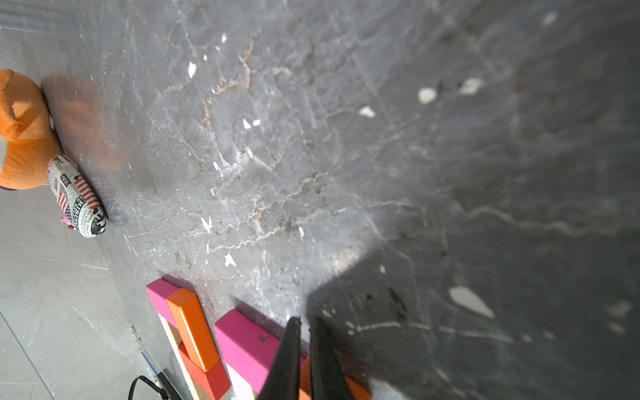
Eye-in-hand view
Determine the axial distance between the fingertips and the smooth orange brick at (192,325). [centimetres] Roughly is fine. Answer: 6 centimetres
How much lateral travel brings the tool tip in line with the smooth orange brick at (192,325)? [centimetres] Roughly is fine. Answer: left 9 centimetres
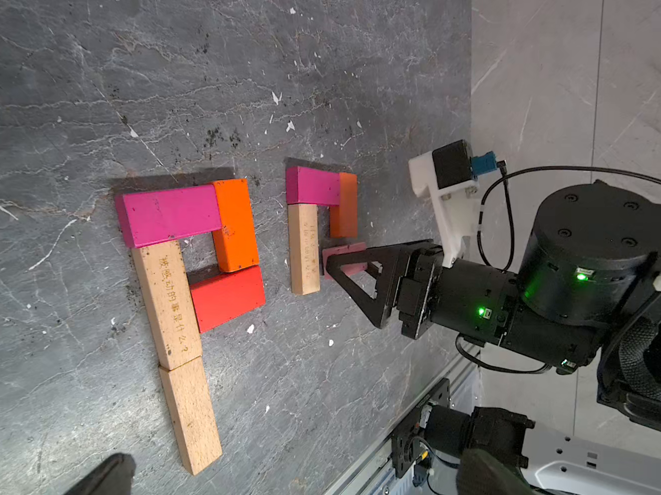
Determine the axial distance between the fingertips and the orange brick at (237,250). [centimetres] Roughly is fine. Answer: 16 centimetres
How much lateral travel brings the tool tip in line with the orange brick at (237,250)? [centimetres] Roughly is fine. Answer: left 4 centimetres
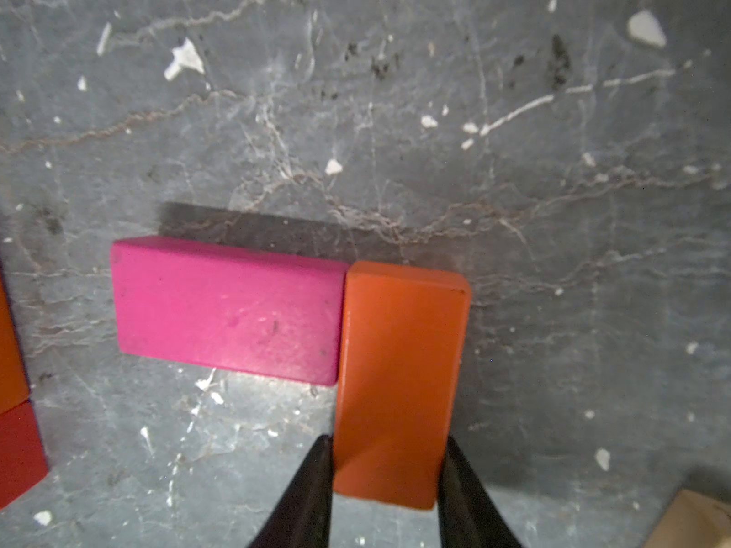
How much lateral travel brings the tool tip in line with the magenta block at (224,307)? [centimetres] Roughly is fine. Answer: left 4 centimetres
